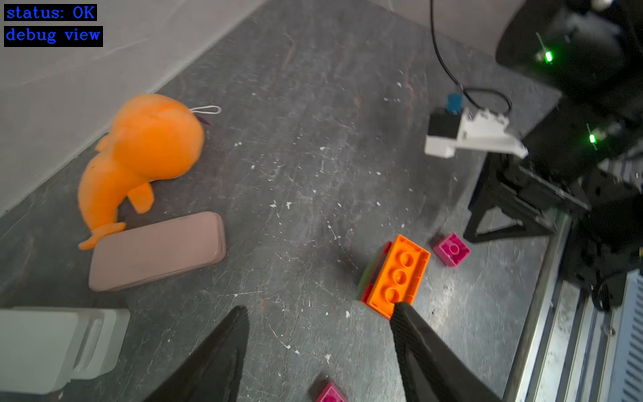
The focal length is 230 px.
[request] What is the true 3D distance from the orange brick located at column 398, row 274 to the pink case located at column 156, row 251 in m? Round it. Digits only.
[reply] 0.30
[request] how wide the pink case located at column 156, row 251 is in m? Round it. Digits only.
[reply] 0.07
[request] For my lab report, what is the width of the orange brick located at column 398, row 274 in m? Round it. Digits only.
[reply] 0.03
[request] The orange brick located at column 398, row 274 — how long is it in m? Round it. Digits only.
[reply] 0.06
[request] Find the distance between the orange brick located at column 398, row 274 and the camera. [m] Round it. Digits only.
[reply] 0.20
